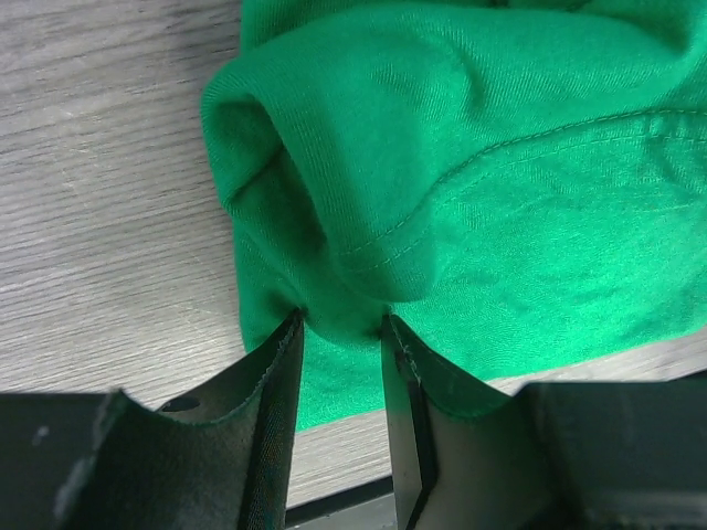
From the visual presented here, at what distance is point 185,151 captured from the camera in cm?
10.3

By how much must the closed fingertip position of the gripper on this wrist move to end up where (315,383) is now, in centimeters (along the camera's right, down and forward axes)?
(-1.3, 3.0, 2.9)

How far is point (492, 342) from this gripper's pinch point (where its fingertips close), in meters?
0.08

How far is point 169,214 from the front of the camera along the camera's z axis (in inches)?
4.45

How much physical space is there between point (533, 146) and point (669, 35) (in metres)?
0.04

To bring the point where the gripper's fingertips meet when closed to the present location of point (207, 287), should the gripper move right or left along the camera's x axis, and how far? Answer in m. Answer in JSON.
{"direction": "left", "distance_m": 0.042}

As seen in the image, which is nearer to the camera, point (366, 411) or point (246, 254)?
point (246, 254)

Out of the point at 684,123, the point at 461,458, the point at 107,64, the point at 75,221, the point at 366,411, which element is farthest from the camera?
the point at 366,411

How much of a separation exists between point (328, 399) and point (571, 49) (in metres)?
0.15

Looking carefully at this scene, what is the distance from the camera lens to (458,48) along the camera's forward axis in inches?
3.78

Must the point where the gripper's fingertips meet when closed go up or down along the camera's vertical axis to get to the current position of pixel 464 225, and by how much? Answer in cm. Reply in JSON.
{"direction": "up", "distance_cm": 3.1}

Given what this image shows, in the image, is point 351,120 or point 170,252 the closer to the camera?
point 351,120

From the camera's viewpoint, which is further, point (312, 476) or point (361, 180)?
point (312, 476)

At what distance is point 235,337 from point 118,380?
0.144 ft

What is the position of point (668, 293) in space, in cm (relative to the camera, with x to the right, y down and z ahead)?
(14.6, 1.2, 19.9)

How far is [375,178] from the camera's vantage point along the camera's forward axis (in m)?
0.10

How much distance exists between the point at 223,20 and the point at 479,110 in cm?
6.3

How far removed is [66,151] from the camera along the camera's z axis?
0.313ft

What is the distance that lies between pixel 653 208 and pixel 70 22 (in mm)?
180

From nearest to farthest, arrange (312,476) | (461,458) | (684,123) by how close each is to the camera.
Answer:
(461,458), (684,123), (312,476)

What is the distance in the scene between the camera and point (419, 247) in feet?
0.41

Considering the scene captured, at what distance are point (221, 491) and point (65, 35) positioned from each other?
0.09 meters

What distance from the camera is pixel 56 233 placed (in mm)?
108

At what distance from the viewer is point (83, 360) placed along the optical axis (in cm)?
14.0

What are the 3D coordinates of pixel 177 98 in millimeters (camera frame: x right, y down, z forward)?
(-39, -37, 95)

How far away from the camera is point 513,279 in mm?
164

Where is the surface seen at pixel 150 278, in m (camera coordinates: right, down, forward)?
(-0.059, 0.003, 0.125)
